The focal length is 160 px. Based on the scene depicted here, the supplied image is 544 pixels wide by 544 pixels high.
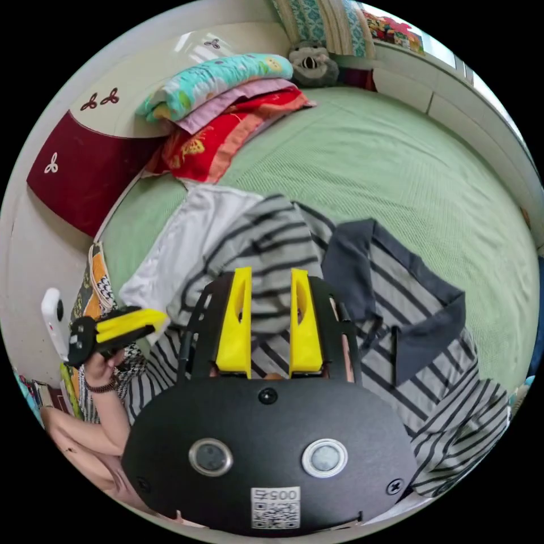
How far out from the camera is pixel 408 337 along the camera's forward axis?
16.8 centimetres

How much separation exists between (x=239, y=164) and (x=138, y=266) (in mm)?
380

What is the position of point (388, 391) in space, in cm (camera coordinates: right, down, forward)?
(16.8, 16.6, 15.6)

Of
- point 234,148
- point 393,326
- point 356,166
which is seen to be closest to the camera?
point 393,326

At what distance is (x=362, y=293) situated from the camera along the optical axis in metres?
0.198

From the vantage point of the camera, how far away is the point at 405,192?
22.7 cm

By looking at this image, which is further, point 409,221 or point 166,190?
point 166,190

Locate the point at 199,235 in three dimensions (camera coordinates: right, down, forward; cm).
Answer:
(-14.7, -8.4, 29.0)

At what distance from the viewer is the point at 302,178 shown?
290mm

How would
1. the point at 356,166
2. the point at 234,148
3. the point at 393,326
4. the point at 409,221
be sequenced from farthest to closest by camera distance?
the point at 234,148 > the point at 356,166 > the point at 409,221 > the point at 393,326

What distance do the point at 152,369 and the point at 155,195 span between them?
0.520 meters

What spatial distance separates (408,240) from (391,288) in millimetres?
95

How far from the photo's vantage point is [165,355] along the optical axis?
0.832ft

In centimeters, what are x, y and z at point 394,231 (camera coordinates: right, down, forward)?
(20.6, -7.8, 21.5)

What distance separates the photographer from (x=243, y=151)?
14.55 inches

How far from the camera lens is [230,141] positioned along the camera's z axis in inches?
13.22

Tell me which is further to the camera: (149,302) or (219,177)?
(219,177)

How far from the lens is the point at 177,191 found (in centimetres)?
38.0

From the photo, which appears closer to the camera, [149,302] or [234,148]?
[149,302]

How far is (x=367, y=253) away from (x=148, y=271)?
0.441m

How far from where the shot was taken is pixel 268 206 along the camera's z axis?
23.4cm

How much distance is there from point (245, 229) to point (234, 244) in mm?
30

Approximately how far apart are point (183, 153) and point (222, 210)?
0.946 ft
